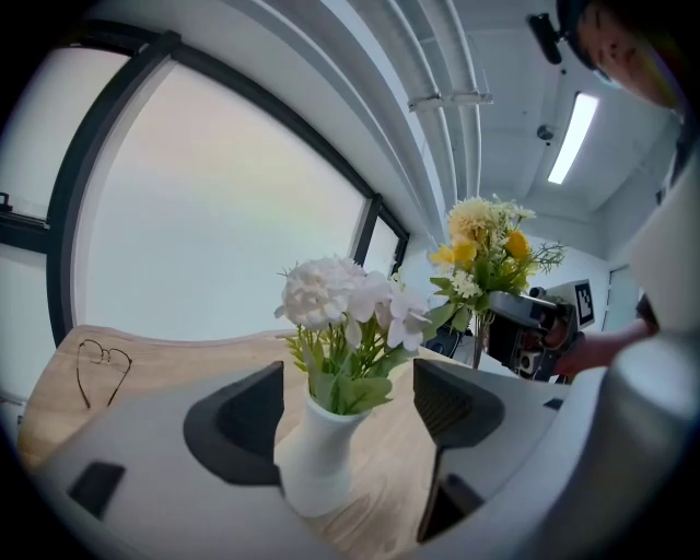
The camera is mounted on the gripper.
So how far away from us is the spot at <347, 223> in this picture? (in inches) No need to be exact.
The depth is 49 in.
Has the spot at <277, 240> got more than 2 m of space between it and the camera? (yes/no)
No
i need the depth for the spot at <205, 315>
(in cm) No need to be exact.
Estimated at 64 cm.
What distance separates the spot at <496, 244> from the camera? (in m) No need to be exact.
Maybe 0.15 m.
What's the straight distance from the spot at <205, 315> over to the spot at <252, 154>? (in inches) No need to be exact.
approx 32 in
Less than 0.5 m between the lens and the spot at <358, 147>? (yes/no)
No
